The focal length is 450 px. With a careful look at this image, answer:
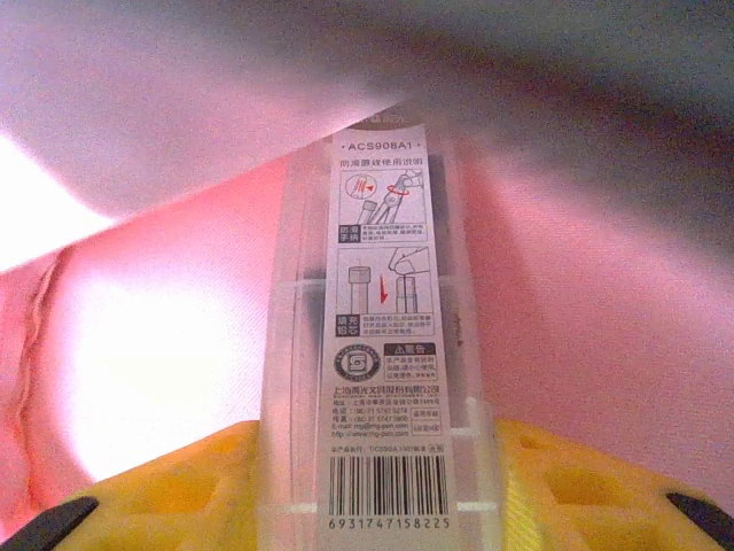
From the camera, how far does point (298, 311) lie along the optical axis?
0.10 metres

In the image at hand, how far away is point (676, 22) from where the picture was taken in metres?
0.14

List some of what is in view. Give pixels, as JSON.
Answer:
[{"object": "clear plastic case", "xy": [373, 344]}]

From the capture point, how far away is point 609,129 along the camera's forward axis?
128mm

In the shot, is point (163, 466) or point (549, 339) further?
point (549, 339)

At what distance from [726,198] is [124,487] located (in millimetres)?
151

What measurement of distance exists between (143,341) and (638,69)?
0.16 m

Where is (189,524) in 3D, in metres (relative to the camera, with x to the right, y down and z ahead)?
(-0.023, 0.031, 0.058)

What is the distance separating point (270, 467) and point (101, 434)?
0.06m

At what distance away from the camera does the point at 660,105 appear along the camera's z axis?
0.423 feet

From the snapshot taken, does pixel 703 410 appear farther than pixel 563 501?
Yes

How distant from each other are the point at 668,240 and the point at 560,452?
75 mm

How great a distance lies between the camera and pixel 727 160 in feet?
0.40

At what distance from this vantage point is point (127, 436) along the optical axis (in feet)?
0.38

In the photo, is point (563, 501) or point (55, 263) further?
point (55, 263)

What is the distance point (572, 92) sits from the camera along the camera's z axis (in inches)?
5.22

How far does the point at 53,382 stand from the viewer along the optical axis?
0.12m

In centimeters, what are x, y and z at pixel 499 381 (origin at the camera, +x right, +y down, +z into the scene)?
(3.3, 2.5, 11.3)
